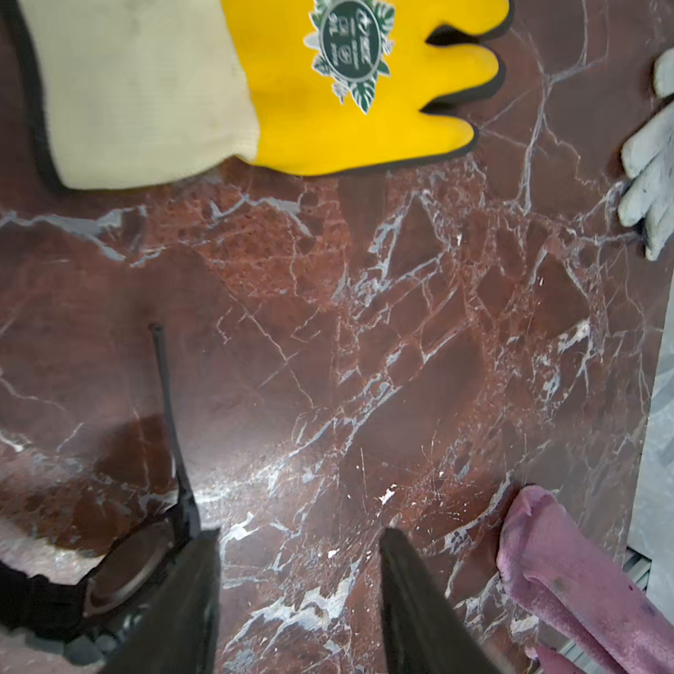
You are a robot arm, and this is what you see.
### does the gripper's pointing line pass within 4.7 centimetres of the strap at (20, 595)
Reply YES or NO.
NO

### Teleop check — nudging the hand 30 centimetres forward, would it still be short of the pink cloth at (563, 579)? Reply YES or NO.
NO

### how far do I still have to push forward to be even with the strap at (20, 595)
Roughly 2.0 centimetres ahead of the tips.

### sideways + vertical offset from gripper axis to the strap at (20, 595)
It's 10.2 centimetres left and 5.3 centimetres down in the gripper's frame.

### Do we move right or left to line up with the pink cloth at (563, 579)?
Confirmed: right.

